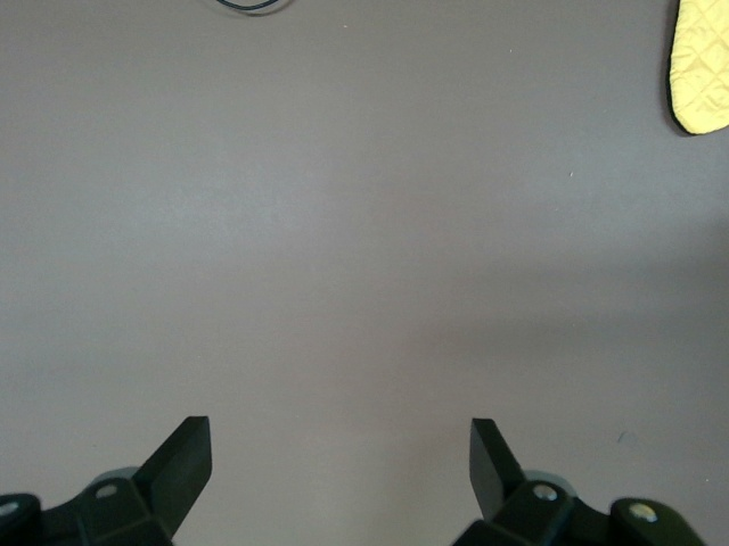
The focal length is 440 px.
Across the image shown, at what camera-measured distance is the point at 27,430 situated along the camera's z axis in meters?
0.632

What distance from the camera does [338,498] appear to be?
0.629 m

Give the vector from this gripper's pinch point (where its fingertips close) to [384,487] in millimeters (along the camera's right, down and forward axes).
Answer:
(34, 237, 462)

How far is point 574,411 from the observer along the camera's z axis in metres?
0.613

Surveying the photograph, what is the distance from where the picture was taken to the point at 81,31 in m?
0.582

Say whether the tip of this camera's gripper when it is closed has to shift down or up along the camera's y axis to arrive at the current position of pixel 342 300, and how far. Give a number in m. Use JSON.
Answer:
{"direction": "up", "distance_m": 0.031}

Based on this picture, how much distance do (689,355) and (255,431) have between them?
615 mm

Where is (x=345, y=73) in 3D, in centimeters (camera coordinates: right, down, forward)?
(-3.0, -27.0, 58.0)

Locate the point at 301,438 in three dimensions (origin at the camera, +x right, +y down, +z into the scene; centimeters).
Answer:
(-9.4, 22.7, 62.2)

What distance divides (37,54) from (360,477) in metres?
0.726

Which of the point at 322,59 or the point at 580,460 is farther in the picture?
the point at 580,460

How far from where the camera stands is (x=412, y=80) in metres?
0.579

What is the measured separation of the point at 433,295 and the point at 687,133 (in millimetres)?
400

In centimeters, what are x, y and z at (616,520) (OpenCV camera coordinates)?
(5.5, 5.3, 9.6)

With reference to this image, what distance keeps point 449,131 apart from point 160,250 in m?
0.425

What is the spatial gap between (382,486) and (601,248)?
1.479ft

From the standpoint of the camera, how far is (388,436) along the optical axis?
619mm

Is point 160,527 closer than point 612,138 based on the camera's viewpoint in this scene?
Yes

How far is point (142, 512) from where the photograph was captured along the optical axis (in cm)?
9.5

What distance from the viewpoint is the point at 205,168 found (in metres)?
0.595

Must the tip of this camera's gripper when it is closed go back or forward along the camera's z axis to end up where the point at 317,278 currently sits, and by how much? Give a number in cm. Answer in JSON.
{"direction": "forward", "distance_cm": 43.3}

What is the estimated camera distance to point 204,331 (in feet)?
2.010

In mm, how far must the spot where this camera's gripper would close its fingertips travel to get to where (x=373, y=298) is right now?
436

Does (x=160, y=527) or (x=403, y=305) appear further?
(x=403, y=305)

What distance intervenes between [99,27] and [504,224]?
0.600 metres
